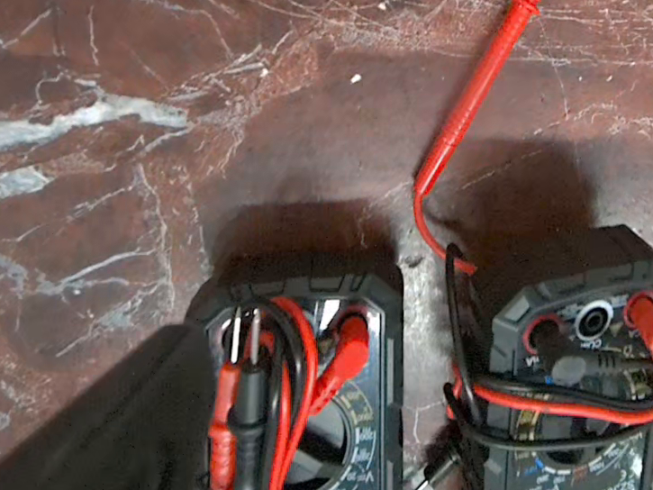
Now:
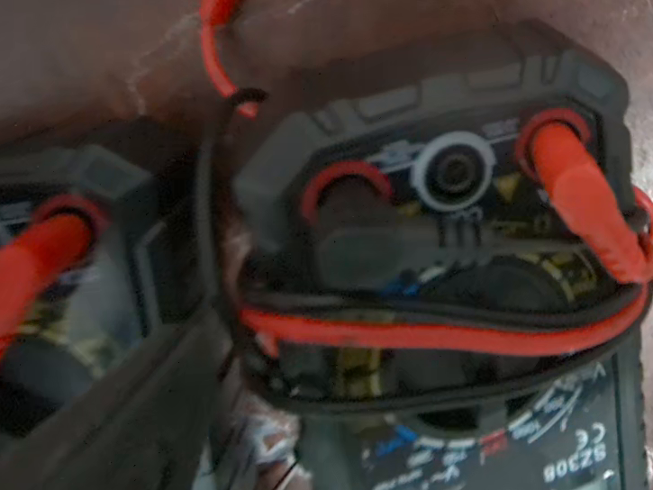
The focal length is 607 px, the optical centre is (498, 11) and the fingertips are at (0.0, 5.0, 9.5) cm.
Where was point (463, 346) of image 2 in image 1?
[589, 416]
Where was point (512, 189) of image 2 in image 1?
[617, 330]
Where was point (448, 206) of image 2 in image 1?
[586, 338]
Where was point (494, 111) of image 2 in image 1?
[618, 291]
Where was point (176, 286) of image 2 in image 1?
[399, 362]
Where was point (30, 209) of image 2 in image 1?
[333, 312]
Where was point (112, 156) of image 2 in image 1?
[378, 280]
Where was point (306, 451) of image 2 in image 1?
[486, 469]
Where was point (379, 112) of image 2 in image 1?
[566, 288]
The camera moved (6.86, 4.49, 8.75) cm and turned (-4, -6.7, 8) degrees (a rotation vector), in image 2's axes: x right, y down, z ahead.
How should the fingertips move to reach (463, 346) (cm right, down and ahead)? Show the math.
In image 1: (589, 416)
Lens distortion: small
Corrected for the turn = (589, 416) rotated by (4, 6.7, -8) degrees = (710, 347)
Shift in x = 710 - 463 = 247 px
Pixels from centre = 710 - 498 = 212 px
Depth = (focal length · move right - pixels from centre · move ahead) / shift = (607 · 6.86 - 212 · 8.75) / 247 = (4164.02 - 1855) / 247 = 2309.02 / 247 = 9.3 cm
Right of the camera ≈ -0.5 cm
Down from the camera ≈ 4.8 cm
From the fingertips = (right, down, depth) - fingertips = (-0.5, 4.8, 9.3) - (0.0, 5.0, 9.5) = (-0.5, -0.2, -0.2) cm
Between the fingers? yes
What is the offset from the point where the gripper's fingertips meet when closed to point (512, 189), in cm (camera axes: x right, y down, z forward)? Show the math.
In image 1: (617, 330)
Lens distortion: small
Corrected for the turn = (617, 330) rotated by (4, 6.7, -8) degrees = (728, 263)
Shift in x = 728 - 512 = 216 px
Pixels from centre = 728 - 498 = 230 px
Depth = (focal length · move right - pixels from centre · move ahead) / shift = (607 · 6.86 - 230 · 8.75) / 216 = (4164.02 - 2012.5) / 216 = 2151.52 / 216 = 10.0 cm
Right of the camera ≈ 0.2 cm
Down from the camera ≈ 2.7 cm
From the fingertips = (right, down, depth) - fingertips = (0.2, 2.7, 10.0) - (0.0, 5.0, 9.5) = (0.2, -2.3, 0.5) cm
Between the fingers? no
